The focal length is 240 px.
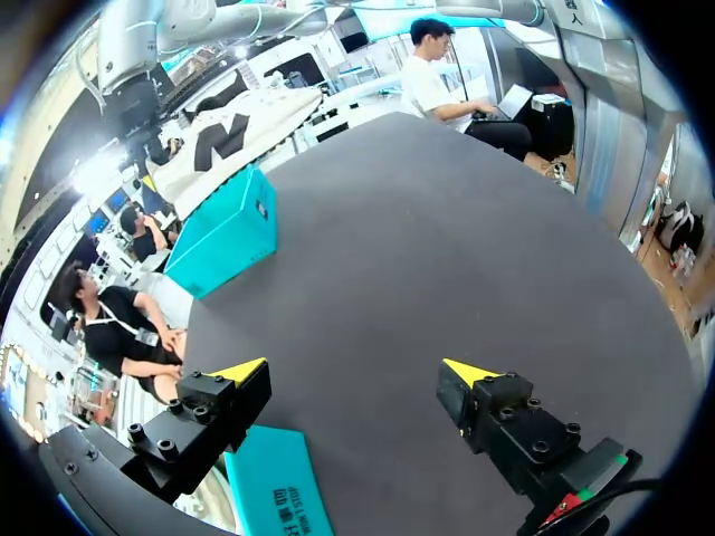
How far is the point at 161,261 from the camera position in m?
1.559

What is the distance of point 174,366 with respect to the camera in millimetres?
810

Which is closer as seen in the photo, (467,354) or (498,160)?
(467,354)

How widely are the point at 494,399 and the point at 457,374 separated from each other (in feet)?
0.086

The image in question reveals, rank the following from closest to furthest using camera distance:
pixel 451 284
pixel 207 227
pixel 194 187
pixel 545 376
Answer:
pixel 545 376
pixel 194 187
pixel 451 284
pixel 207 227

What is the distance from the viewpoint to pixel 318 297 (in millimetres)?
414

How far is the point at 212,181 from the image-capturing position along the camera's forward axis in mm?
264

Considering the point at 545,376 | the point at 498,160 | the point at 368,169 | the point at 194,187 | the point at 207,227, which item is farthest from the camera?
the point at 207,227

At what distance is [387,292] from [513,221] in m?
0.265

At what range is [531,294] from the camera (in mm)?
269

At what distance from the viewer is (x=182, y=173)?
237 mm

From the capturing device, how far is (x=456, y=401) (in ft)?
0.263

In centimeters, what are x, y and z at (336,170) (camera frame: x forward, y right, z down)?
(70.7, -5.9, -33.0)

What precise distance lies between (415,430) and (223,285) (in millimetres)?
559

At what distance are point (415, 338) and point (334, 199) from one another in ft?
1.408

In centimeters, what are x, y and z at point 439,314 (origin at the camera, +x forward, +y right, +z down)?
(31.3, 11.8, 5.8)

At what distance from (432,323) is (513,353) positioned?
0.398 ft

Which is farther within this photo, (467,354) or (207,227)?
(207,227)

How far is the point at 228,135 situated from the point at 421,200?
0.383 metres

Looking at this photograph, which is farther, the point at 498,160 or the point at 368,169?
the point at 368,169

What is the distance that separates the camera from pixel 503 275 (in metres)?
0.305

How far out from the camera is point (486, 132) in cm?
96.0

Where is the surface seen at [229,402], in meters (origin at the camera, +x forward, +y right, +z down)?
(0.066, -0.044, 0.046)
